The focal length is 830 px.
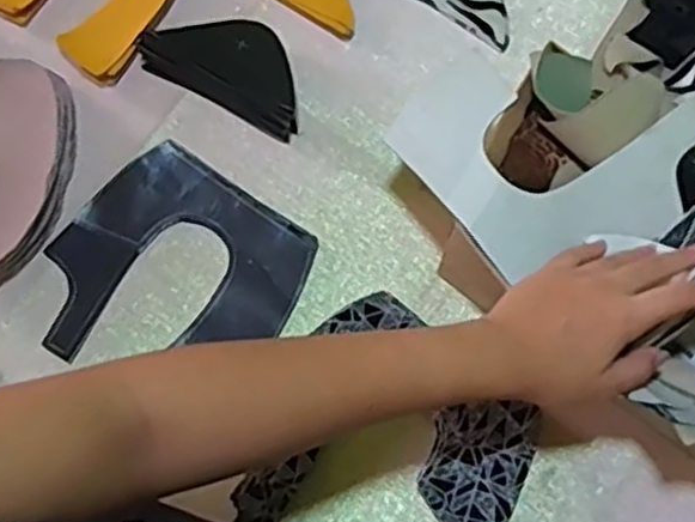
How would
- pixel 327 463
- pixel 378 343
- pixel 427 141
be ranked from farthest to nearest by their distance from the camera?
pixel 327 463 → pixel 427 141 → pixel 378 343

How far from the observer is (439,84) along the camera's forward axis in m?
0.568

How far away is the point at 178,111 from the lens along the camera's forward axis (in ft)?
2.235

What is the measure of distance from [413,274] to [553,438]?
0.507 feet

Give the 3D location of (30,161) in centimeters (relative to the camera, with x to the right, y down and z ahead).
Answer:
(-24.4, -7.7, 62.3)

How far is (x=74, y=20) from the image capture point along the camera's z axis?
0.720 meters

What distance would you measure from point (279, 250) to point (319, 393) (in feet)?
0.778

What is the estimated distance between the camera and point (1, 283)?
643 mm

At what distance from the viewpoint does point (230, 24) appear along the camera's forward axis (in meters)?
0.669

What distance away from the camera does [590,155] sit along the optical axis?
1.808 feet

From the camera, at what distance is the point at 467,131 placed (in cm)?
55.2

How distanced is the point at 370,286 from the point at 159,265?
16.5 centimetres

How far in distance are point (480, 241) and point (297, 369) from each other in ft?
0.572

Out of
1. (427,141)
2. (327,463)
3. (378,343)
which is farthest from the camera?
(327,463)

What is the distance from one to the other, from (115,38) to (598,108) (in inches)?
15.65

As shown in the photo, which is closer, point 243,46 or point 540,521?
point 540,521

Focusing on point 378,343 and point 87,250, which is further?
point 87,250

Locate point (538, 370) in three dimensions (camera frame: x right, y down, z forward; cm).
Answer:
(10.4, 5.9, 46.3)

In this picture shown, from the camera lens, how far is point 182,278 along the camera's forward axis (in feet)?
2.092

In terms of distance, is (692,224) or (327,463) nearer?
(692,224)

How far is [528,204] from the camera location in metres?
0.548

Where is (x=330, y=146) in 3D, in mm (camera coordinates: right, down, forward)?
(-14, -93, 669)

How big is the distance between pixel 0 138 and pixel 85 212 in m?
0.087
